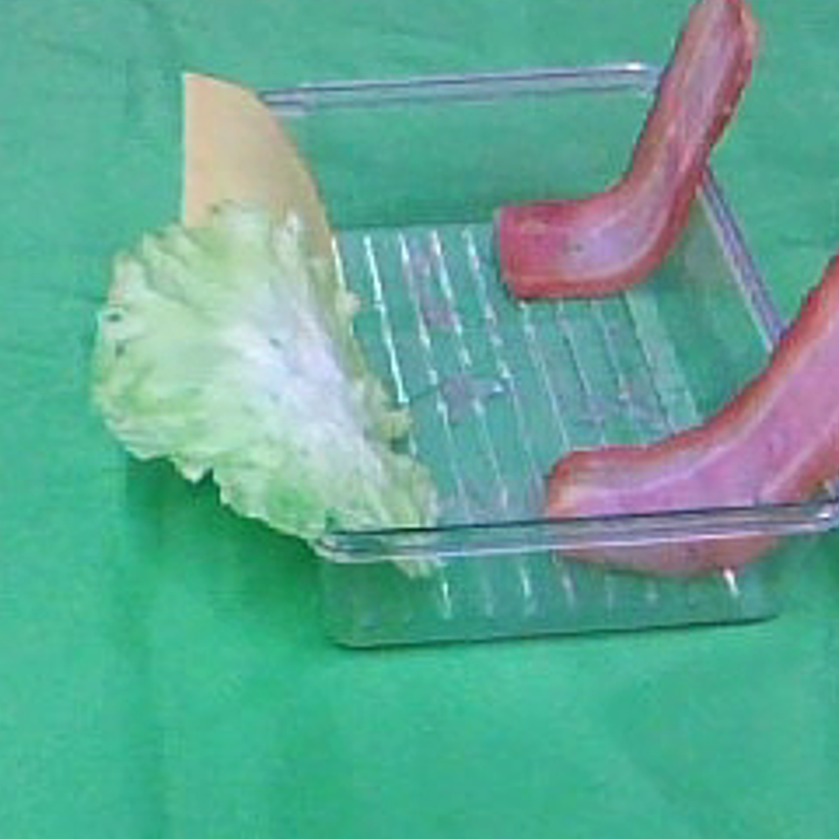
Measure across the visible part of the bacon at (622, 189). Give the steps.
Real span ≈ 10.1 cm
Endpoints: (527, 296), (758, 38)
Span in the image = sqrt((758 - 527)^2 + (296 - 38)^2) = 346 px
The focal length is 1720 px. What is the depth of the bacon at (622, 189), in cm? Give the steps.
Distance = focal length * real span / span in the image = 1720 * 10.1 / 346 = 50.2 cm
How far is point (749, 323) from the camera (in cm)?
47.0
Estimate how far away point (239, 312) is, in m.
0.45
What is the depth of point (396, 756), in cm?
42.8
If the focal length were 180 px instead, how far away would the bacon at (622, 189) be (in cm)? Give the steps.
Distance = focal length * real span / span in the image = 180 * 10.1 / 346 = 5.3 cm
